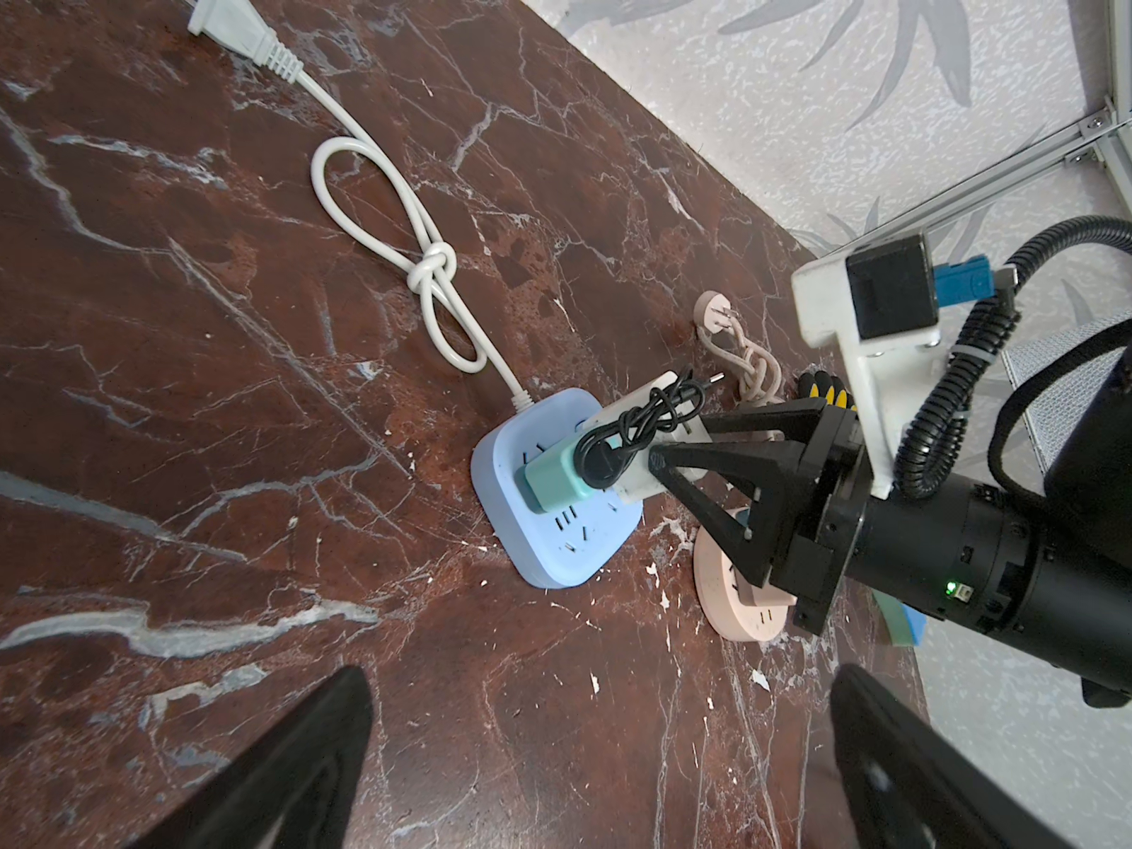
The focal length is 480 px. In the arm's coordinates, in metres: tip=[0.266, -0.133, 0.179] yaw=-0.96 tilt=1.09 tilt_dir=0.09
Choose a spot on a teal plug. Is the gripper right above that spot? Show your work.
Teal plug: pixel (558, 487)
Spot straight below the gripper: (337, 667)
Error right in the image ≈ 0.067 m
Error up in the image ≈ 0.074 m
Image right, in the arm's axes = (cos(yaw), sin(yaw)) = (cos(-0.96), sin(-0.96)) = (0.574, -0.819)
Image up, in the arm's axes = (-sin(yaw), cos(yaw)) = (0.819, 0.574)
Move = error right × image right + error up × image up = 0.067 × (0.574, -0.819) + 0.074 × (0.819, 0.574) = (0.099, -0.012) m
Target = tip + move = (0.266, -0.133) + (0.099, -0.012) = (0.365, -0.145) m
Distance to move = √(0.099² + (-0.012)²) = 0.100 m
Lined up (within 0.02 m)? 0.100 ≥ 0.02, so no
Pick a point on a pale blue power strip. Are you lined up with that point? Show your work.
Pale blue power strip: pixel (558, 543)
Spot straight below the gripper: (337, 667)
Error right in the image ≈ 0.094 m
Error up in the image ≈ 0.058 m
Image right, in the arm's axes = (cos(yaw), sin(yaw)) = (cos(-0.96), sin(-0.96)) = (0.574, -0.819)
Image up, in the arm's axes = (-sin(yaw), cos(yaw)) = (0.819, 0.574)
Move = error right × image right + error up × image up = 0.094 × (0.574, -0.819) + 0.058 × (0.819, 0.574) = (0.101, -0.044) m
Target = tip + move = (0.266, -0.133) + (0.101, -0.044) = (0.367, -0.177) m
Distance to move = √(0.101² + (-0.044)²) = 0.110 m
Lined up (within 0.02 m)? 0.110 ≥ 0.02, so no
